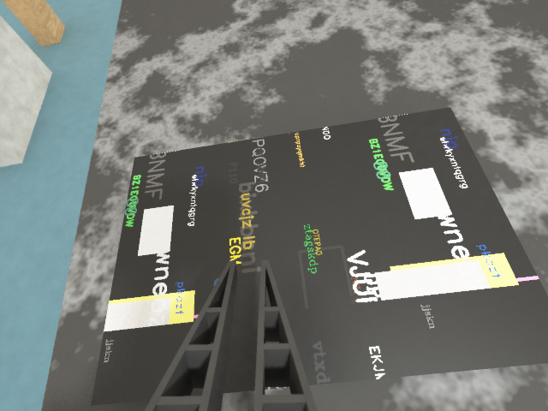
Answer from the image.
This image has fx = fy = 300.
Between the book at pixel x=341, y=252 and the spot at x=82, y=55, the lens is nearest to the book at pixel x=341, y=252.
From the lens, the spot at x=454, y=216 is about 6 inches away.
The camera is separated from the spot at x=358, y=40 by 11 inches.
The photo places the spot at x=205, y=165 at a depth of 8 inches.
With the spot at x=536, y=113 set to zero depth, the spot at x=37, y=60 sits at 62 inches.
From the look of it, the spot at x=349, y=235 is 7 inches from the camera.
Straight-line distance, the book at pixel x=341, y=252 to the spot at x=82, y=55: 95 inches.
